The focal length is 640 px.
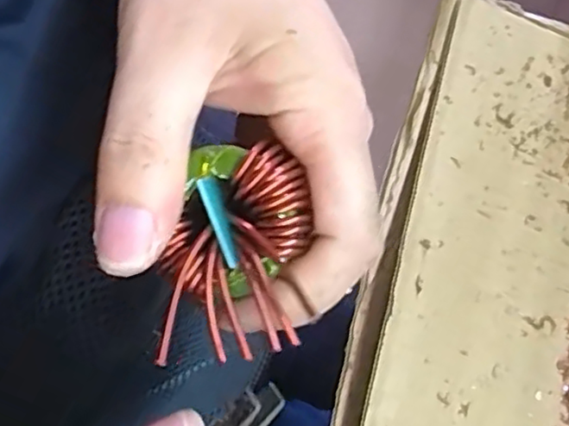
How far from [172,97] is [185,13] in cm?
2.4

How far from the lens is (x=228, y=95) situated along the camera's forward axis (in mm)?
186

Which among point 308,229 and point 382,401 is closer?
point 308,229

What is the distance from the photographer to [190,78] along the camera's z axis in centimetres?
17.1

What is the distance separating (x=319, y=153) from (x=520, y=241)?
0.142 m

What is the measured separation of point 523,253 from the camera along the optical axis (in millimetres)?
276

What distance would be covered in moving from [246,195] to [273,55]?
39 millimetres

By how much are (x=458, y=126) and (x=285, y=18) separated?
12.3 centimetres

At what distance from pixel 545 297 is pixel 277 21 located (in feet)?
0.587

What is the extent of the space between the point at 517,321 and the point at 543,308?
0.047ft

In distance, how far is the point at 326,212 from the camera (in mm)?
170

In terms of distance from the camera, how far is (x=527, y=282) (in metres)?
0.275

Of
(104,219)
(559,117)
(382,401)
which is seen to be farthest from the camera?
(559,117)

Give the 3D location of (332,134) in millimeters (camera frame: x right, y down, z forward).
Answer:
(13, -21, 173)

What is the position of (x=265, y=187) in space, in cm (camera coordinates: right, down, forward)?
(-0.5, -0.7, 17.2)

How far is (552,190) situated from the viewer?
0.928ft

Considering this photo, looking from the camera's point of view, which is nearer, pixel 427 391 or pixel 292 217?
pixel 292 217

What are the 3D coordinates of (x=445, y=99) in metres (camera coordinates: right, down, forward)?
(0.069, -0.049, 0.272)

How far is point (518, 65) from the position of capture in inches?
11.08

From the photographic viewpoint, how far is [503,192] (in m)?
0.276

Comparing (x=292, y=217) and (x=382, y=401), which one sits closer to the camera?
(x=292, y=217)

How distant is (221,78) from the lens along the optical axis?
0.184 metres

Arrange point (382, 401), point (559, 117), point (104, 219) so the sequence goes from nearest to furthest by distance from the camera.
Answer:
point (104, 219), point (382, 401), point (559, 117)
